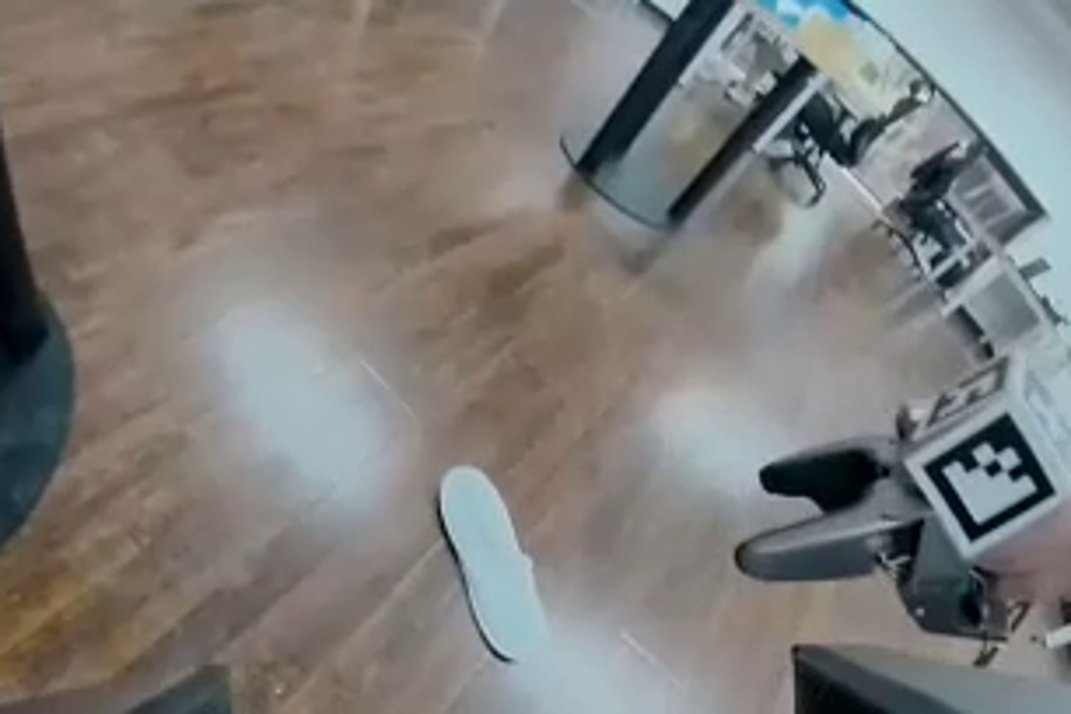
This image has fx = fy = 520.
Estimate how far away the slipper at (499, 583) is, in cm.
84.9
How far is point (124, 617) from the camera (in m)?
0.556
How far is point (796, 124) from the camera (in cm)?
338.5
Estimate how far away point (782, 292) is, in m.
2.115
